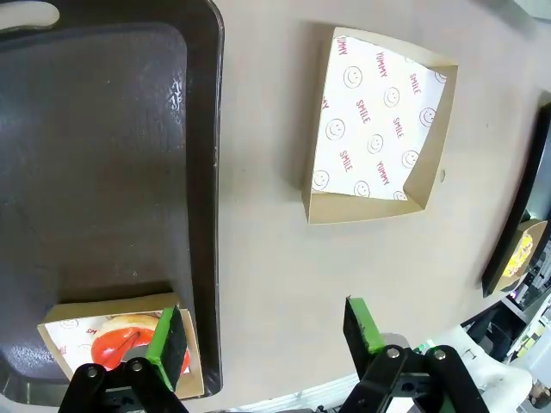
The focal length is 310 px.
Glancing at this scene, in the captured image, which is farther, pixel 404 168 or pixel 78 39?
pixel 404 168

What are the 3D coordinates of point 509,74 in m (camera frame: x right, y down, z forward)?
(0.290, -0.169, 0.281)

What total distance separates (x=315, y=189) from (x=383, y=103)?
0.309 ft

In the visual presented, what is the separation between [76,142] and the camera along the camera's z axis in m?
0.17

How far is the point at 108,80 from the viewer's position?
0.16m

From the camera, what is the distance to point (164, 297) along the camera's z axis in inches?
9.57

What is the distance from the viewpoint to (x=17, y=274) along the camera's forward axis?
0.19m

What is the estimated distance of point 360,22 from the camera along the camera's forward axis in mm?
201

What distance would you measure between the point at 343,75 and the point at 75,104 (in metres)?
0.19

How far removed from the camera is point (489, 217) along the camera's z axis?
398mm

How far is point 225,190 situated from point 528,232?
531mm

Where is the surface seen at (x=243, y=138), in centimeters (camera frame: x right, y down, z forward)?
(-2.3, -5.1, 21.6)

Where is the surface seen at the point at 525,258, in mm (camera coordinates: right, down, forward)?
(495, 95, 469)

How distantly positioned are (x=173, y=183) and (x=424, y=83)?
0.23 metres

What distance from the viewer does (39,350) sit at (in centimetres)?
23.1

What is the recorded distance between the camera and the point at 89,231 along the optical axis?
0.20m

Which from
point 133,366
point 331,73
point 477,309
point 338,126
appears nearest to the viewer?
point 133,366

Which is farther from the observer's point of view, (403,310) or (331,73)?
(403,310)

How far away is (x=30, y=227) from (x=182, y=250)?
125mm

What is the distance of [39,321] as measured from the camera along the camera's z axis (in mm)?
217

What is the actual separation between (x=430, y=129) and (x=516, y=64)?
0.672ft

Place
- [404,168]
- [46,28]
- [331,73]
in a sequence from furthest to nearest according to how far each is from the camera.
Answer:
[404,168] → [331,73] → [46,28]

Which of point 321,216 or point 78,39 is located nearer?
point 78,39
